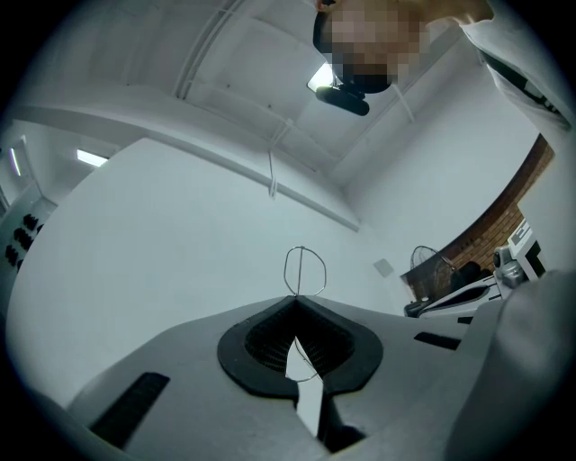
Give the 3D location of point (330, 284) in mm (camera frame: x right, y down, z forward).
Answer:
(234, 317, 739)

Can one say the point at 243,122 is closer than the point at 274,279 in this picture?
No

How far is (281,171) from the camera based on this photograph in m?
1.134

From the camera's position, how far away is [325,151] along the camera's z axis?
1799 mm

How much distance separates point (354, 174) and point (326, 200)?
1.177m

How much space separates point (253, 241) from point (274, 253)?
0.116m

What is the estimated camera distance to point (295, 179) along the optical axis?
120.8 cm

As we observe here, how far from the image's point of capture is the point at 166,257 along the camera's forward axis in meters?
0.343

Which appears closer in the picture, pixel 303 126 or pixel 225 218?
pixel 225 218

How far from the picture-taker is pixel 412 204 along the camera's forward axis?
49.11 inches

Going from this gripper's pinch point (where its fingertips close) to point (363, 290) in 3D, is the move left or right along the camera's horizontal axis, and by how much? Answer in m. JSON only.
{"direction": "right", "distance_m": 0.542}

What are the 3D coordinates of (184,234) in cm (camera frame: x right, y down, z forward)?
(-38.2, 1.5, 42.1)

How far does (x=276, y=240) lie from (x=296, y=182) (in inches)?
27.80

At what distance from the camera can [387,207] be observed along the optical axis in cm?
150.7

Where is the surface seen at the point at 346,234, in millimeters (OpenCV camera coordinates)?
(557, 42, 1303)

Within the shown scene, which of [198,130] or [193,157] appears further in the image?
[198,130]

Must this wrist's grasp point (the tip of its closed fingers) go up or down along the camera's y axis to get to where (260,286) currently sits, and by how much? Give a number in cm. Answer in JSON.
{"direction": "down", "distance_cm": 16.4}

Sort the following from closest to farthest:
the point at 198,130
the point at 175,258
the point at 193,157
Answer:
the point at 175,258, the point at 193,157, the point at 198,130

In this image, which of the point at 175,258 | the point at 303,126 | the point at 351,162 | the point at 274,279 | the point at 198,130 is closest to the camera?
the point at 175,258

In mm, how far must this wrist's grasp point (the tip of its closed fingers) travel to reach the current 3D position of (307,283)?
580

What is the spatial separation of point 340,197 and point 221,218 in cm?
162.6

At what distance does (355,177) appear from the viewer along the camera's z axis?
2.049 metres

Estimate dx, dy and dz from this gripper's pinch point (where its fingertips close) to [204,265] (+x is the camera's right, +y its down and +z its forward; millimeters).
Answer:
(-301, 66, 303)

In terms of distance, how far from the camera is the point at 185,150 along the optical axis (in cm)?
63.5

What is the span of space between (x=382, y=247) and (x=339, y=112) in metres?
1.856

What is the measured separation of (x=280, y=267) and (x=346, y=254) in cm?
67.8

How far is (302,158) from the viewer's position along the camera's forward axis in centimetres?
183.9
